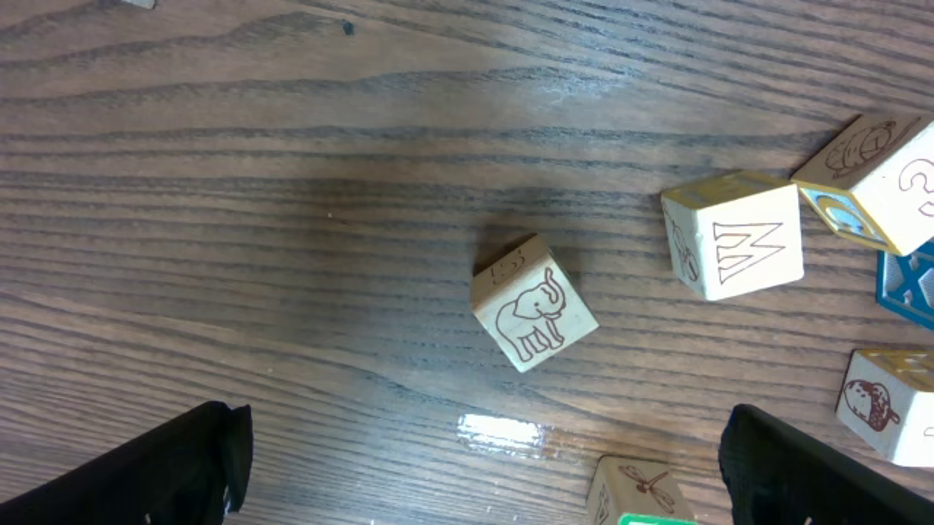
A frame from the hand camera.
<question>In the wrist image, what vertical offset does the cube at (731, 212) have from the end effector's pointing axis?
(A) up: 0.025 metres
(B) down: 0.025 metres</question>
<answer>(A)</answer>
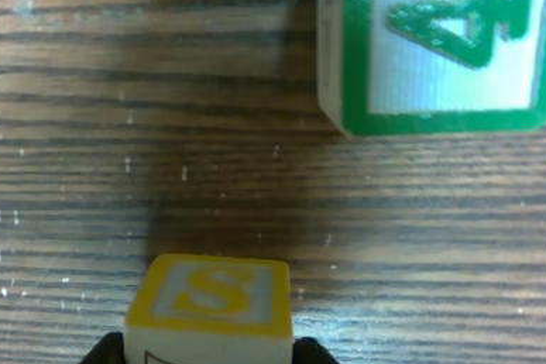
<question>In the wrist image, what vertical offset does the green-sided cube have from the end effector's pointing axis?
(A) down: 0.068 metres
(B) up: 0.068 metres</question>
<answer>(B)</answer>
